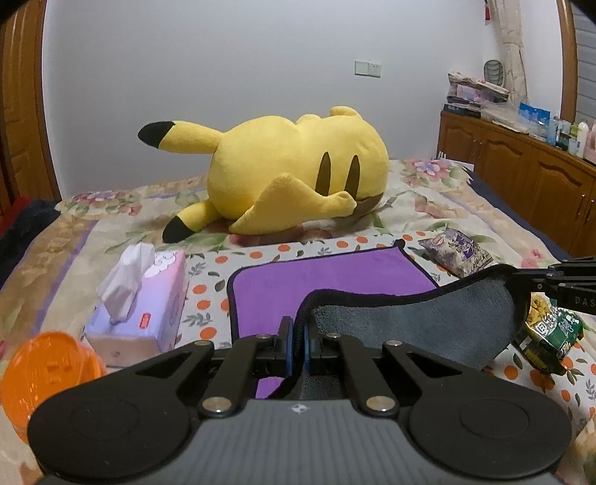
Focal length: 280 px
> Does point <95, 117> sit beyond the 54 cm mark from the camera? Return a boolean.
true
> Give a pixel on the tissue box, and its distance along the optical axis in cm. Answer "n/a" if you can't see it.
<149, 298>, 26.7 cm
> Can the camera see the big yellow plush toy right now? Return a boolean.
true
